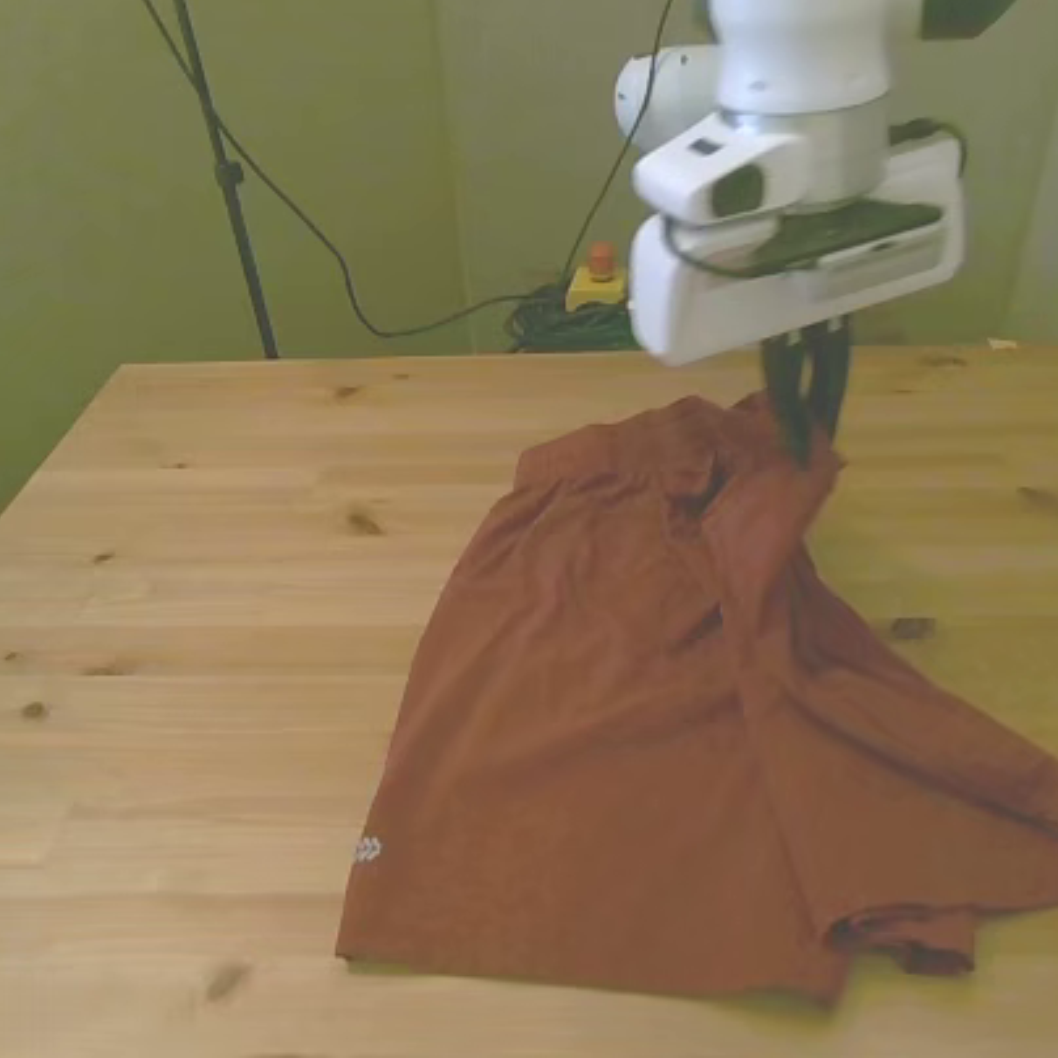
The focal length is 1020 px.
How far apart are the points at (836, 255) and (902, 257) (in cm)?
4.5
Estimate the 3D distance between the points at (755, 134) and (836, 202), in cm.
5.4
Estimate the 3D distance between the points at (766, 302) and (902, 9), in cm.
16.8
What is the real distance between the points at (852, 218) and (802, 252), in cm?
3.3
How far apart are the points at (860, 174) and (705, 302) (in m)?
0.100
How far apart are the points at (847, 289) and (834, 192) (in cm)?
7.8
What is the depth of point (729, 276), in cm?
54.0
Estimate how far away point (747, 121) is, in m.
0.498
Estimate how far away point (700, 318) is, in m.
0.542
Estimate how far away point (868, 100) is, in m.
0.500
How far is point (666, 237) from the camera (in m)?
0.515
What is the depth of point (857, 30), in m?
0.475
